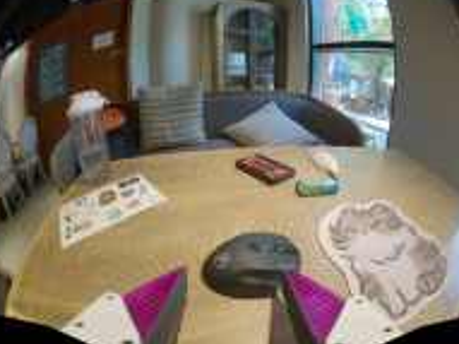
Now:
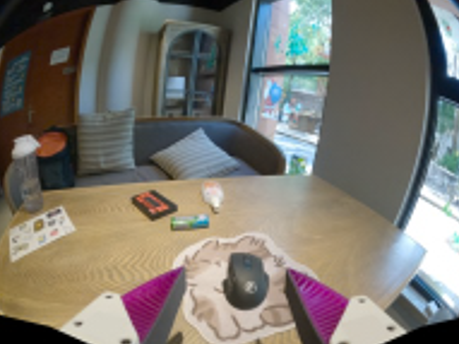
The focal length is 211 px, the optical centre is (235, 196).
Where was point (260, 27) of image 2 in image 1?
[315, 5]
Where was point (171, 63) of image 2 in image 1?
[229, 40]
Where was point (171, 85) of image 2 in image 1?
[232, 61]
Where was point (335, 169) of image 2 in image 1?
[410, 147]
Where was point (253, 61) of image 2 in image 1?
[313, 37]
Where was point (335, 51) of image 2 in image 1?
[396, 30]
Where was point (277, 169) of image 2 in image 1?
[356, 144]
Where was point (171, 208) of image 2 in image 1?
[289, 172]
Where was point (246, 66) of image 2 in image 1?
[307, 42]
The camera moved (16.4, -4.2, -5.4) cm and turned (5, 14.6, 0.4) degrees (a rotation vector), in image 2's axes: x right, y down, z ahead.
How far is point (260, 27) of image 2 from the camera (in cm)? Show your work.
Match in image 1: (315, 5)
Lens distortion: too large to triangulate
Depth by eye ≈ 172.6 cm
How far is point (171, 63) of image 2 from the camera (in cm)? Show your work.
Match in image 1: (229, 40)
Lens distortion: too large to triangulate
Depth by eye ≈ 198.0 cm
